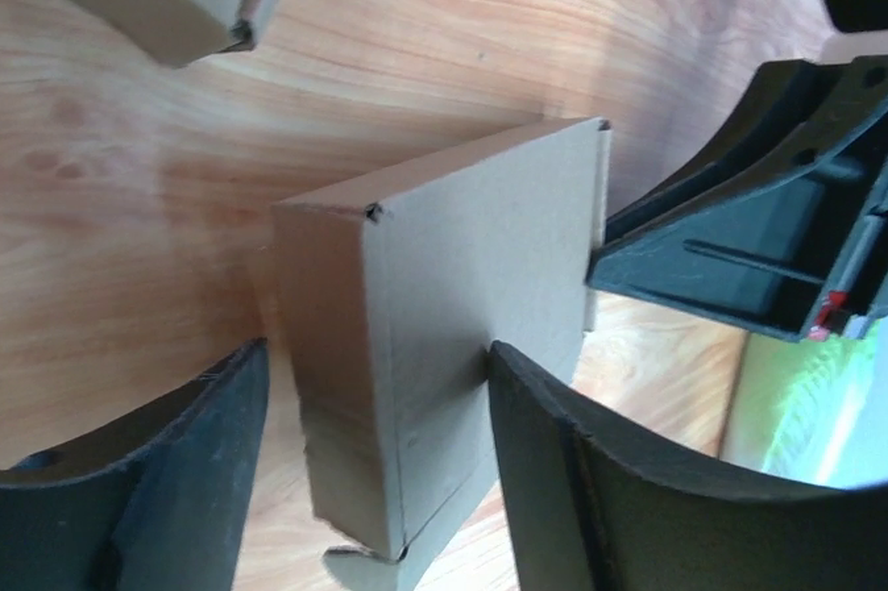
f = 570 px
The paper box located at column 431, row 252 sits 11.8 centimetres from the camera.
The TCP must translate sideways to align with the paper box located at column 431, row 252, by 1.2 centimetres to the right.
